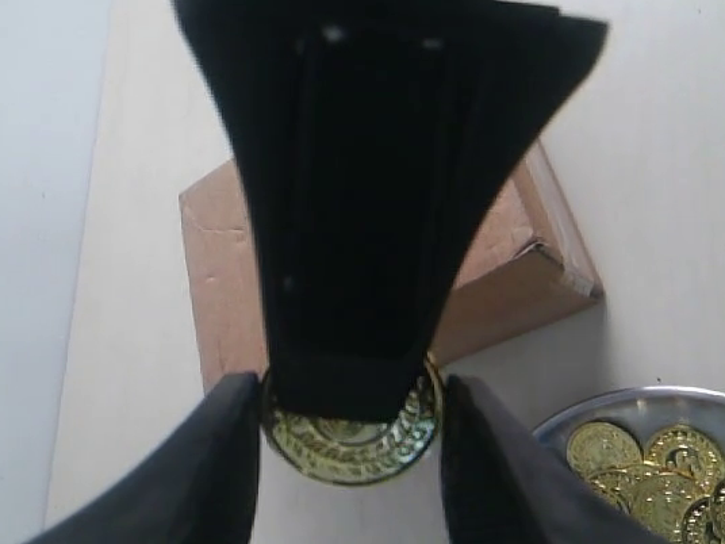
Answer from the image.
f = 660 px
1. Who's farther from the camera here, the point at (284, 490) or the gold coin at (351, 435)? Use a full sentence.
Comparing how far the point at (284, 490) and the gold coin at (351, 435) are from the camera, the farther is the point at (284, 490).
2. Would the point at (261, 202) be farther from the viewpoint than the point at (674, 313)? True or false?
False
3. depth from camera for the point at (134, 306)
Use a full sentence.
The distance from the camera to the point at (134, 306) is 58.5 centimetres.
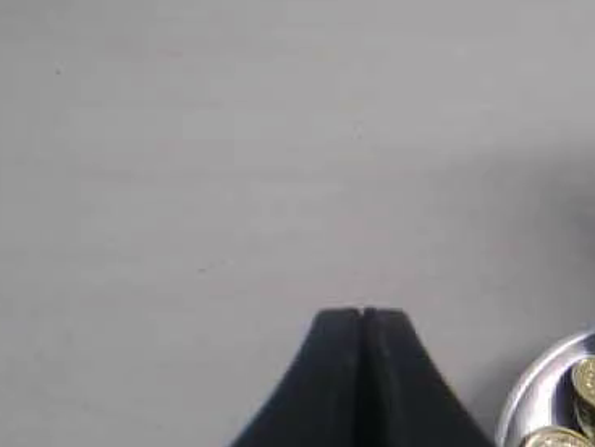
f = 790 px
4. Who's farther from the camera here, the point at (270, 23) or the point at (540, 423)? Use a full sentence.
Comparing how far the point at (270, 23) and the point at (540, 423) are from the camera, the farther is the point at (270, 23).
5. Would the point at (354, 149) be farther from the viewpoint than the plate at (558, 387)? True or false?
True
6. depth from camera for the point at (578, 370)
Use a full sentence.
The distance from the camera to the point at (578, 370) is 32.7 centimetres.
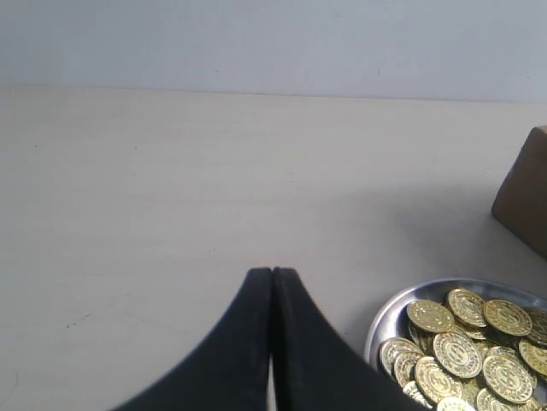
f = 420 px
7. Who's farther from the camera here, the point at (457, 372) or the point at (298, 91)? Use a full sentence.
Comparing how far the point at (457, 372) and the point at (298, 91) are from the camera, the farther is the point at (298, 91).
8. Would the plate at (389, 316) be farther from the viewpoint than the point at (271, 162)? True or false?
False
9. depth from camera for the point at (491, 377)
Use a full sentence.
The distance from the camera to the point at (491, 377) is 28.7 centimetres.
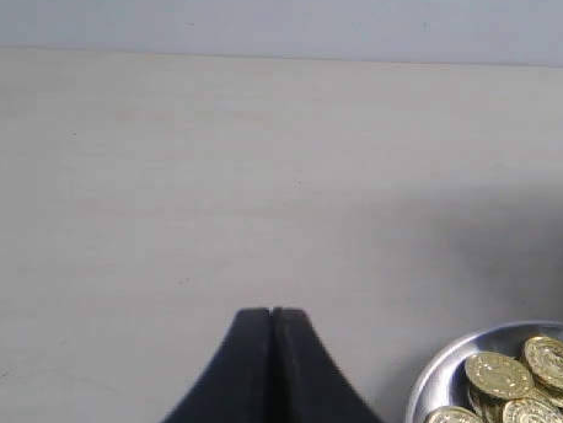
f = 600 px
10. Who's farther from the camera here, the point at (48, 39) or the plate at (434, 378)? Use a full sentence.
Comparing how far the point at (48, 39) and the plate at (434, 378) are from the camera, the farther is the point at (48, 39).
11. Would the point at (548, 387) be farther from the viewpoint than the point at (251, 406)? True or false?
True
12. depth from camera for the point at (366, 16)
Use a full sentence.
The distance from the camera to the point at (366, 16) is 66.1 centimetres.
